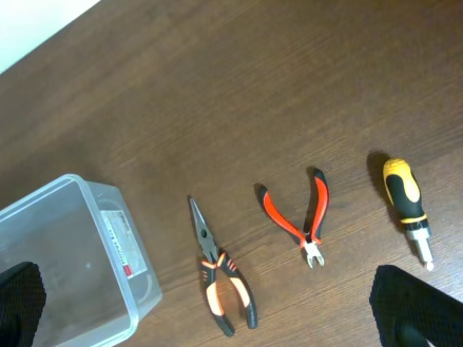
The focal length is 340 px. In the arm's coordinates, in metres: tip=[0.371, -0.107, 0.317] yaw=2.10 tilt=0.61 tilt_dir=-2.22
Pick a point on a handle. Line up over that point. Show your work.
Handle: at (401, 182)
Where the gripper would land: (278, 220)
Gap right in the image ≈ 0.127 m
Gap up in the image ≈ 0.041 m
Image right, in the arm's axes = (cos(yaw), sin(yaw)) = (cos(2.10), sin(2.10)) = (-0.505, 0.863)
Image up, in the arm's axes = (-sin(yaw), cos(yaw)) = (-0.863, -0.505)
Move = gap right × image right + gap up × image up = 0.127 × (-0.505, 0.863) + 0.041 × (-0.863, -0.505) = (-0.100, 0.089) m
New position = tip + move = (0.371, -0.107) + (-0.100, 0.089) = (0.271, -0.018) m
Distance to move = √((-0.100)² + 0.089²) = 0.134 m
Lined up to begin with (within 0.02 m)? 0.134 ≥ 0.02, so no
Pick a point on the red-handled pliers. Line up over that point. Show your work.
Red-handled pliers: at (309, 242)
Where the gripper would land: (278, 220)
Gap right in the image ≈ 0.034 m
Gap up in the image ≈ -0.025 m
Image right, in the arm's axes = (cos(yaw), sin(yaw)) = (cos(2.10), sin(2.10)) = (-0.505, 0.863)
Image up, in the arm's axes = (-sin(yaw), cos(yaw)) = (-0.863, -0.505)
Move = gap right × image right + gap up × image up = 0.034 × (-0.505, 0.863) + (-0.025) × (-0.863, -0.505) = (0.004, 0.042) m
New position = tip + move = (0.371, -0.107) + (0.004, 0.042) = (0.375, -0.065) m
Distance to move = √(0.004² + 0.042²) = 0.042 m
Lined up to begin with (within 0.02 m)? 0.042 ≥ 0.02, so no
